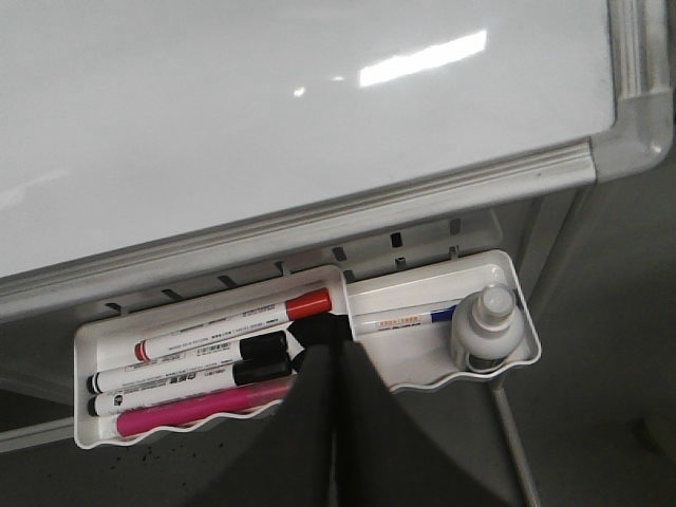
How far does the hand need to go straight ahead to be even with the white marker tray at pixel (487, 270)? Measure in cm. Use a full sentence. Moving straight along its axis, the tool tip reaches the level of the white marker tray at pixel (487, 270) after 24.7cm.
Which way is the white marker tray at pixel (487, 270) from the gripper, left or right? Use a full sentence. The lateral correction needed for the white marker tray at pixel (487, 270) is to the right.
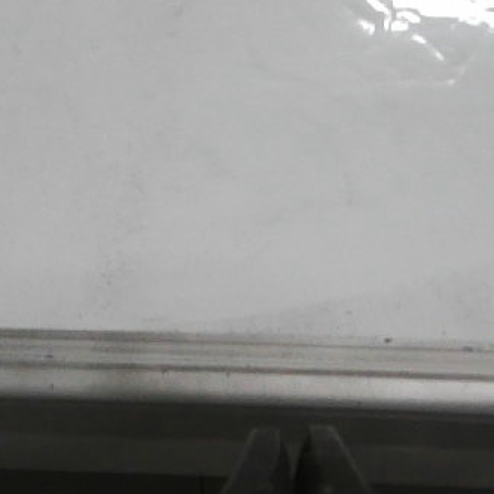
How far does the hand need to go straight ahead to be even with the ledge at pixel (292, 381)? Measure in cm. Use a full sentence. Moving straight along its axis, the tool tip reaches the level of the ledge at pixel (292, 381) after 8.9cm.
